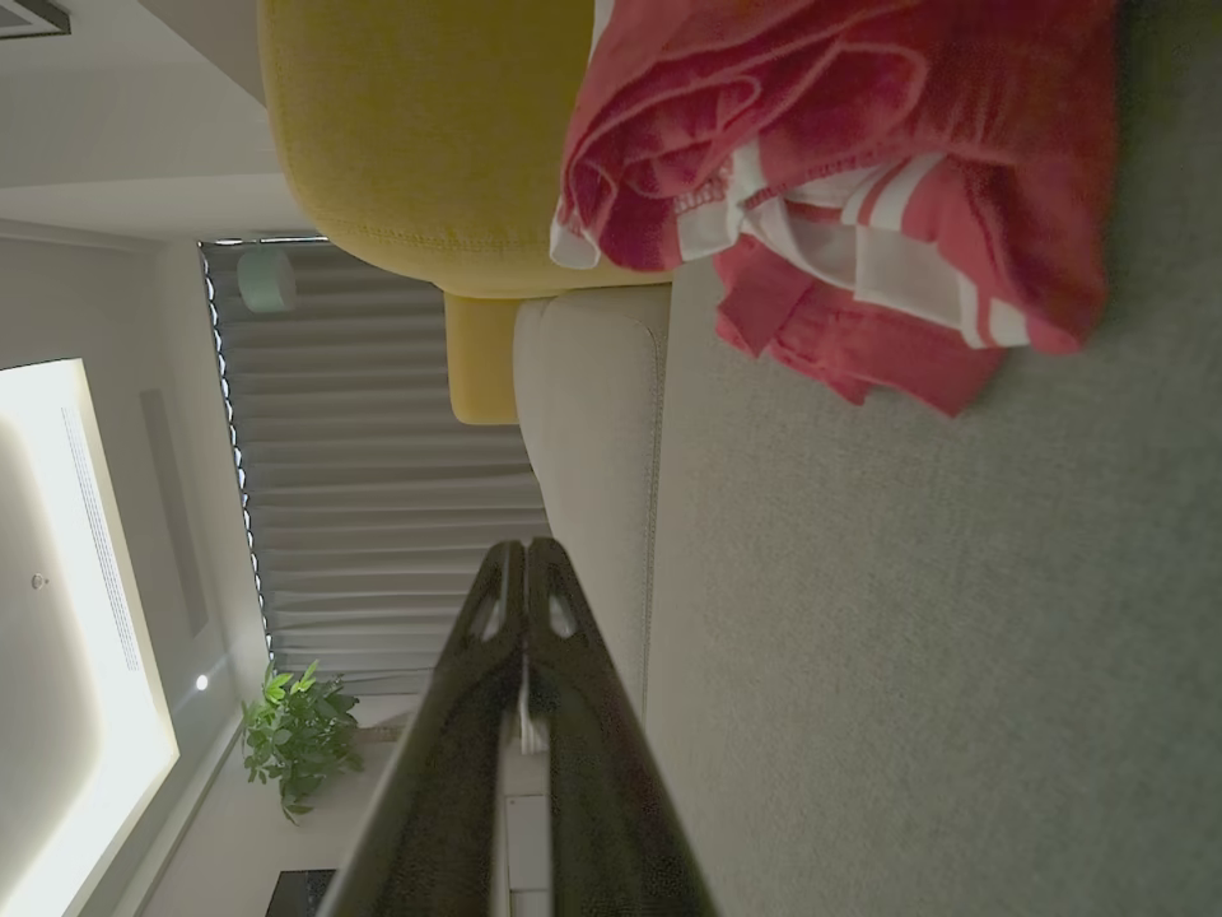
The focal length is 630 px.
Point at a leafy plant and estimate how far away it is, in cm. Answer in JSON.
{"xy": [298, 738], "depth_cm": 360.6}
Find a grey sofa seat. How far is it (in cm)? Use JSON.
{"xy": [978, 637], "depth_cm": 15.0}
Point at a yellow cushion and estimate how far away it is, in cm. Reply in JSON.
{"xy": [418, 126], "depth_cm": 47.4}
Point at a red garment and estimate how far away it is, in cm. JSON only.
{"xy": [849, 192], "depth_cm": 15.7}
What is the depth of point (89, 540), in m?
3.101
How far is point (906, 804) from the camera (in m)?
0.176
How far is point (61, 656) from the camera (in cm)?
291.1
